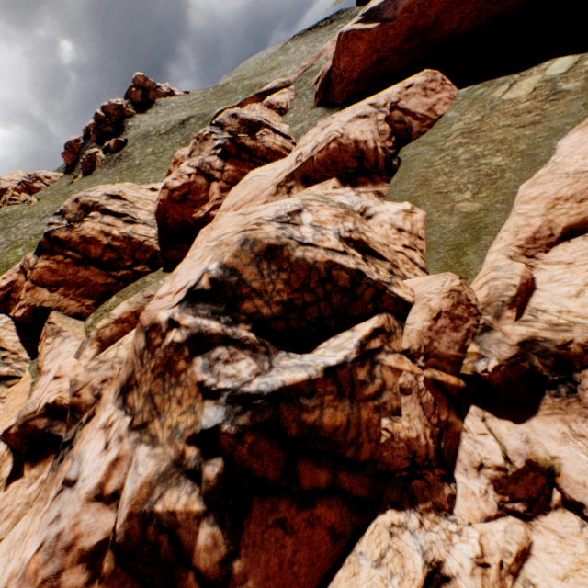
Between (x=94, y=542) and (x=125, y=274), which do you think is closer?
(x=94, y=542)

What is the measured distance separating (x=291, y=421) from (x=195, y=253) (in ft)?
23.7

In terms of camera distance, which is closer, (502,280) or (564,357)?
(564,357)

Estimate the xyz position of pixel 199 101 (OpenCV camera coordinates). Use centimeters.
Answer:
(-2000, -4088, 6244)

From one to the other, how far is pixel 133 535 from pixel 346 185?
695 inches

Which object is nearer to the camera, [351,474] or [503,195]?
[351,474]

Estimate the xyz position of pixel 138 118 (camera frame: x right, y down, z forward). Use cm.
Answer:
(-3420, -3843, 6456)

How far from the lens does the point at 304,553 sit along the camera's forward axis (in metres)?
6.28

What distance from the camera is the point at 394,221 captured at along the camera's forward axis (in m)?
14.5

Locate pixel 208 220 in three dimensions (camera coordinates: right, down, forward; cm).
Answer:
(-716, -609, 2450)

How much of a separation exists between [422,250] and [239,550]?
41.7ft

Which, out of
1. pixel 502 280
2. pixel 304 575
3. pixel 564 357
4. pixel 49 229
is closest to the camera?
pixel 304 575

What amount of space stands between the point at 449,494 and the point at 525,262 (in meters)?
7.58

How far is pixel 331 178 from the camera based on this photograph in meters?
18.0

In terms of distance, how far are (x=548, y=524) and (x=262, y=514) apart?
6471 millimetres

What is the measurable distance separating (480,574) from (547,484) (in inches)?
101

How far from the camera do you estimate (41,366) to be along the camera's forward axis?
20.9 meters

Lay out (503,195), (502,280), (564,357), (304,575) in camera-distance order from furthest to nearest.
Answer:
1. (503,195)
2. (502,280)
3. (564,357)
4. (304,575)

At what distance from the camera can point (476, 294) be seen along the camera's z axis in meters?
9.47

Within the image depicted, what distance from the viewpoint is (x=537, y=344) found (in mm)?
7844

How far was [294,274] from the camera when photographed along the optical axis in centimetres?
870

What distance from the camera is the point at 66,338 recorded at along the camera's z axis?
2175cm

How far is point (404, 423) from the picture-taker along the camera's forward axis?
7293 mm
